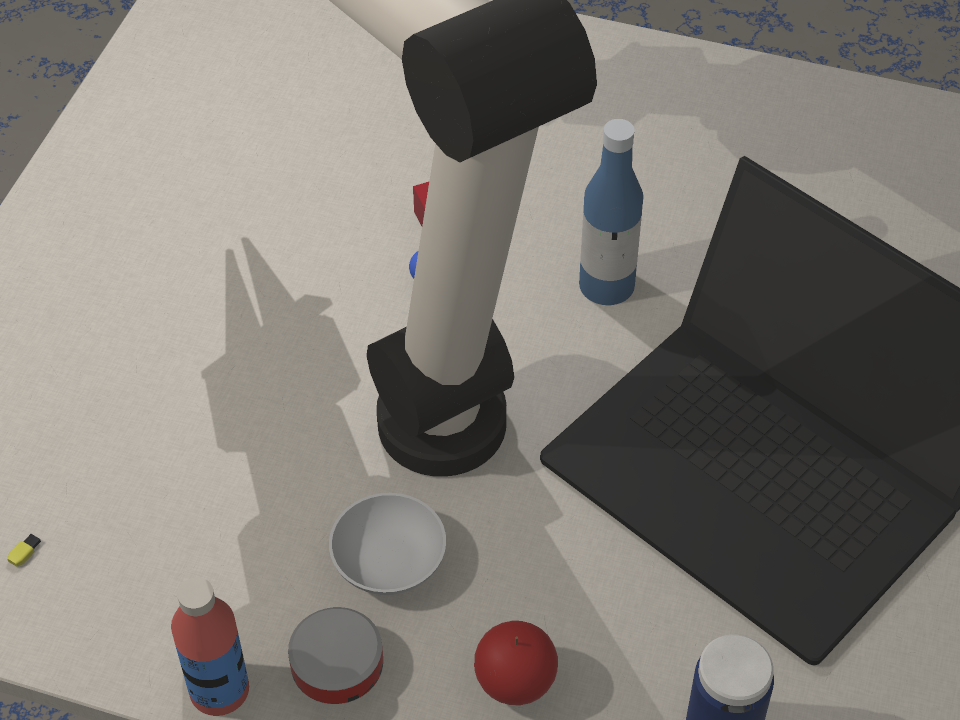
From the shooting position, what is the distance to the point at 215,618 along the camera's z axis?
1.52 metres

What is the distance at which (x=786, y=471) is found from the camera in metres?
1.77

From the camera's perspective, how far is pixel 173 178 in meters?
2.04

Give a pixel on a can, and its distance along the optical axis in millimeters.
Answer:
(335, 655), 1618 millimeters

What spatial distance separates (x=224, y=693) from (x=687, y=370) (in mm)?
581

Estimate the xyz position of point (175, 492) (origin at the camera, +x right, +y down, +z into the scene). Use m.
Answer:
(-0.300, 0.130, 1.771)

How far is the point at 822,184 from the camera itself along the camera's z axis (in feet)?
6.64

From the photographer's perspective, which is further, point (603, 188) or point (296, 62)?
point (296, 62)

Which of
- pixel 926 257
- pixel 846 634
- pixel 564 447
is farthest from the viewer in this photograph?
pixel 926 257

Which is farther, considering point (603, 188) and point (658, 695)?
point (603, 188)

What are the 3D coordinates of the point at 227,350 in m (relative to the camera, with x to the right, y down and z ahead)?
(-0.264, -0.010, 1.881)

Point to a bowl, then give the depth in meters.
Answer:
[387,543], 1.728 meters

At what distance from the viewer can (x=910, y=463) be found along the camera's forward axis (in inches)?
69.07

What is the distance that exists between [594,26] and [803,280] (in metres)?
0.57

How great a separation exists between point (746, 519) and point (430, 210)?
48.4 cm

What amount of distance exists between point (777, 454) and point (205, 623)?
602 mm

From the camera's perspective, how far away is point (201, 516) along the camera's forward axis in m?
1.75

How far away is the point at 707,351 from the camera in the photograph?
6.109ft

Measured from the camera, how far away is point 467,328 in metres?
1.60
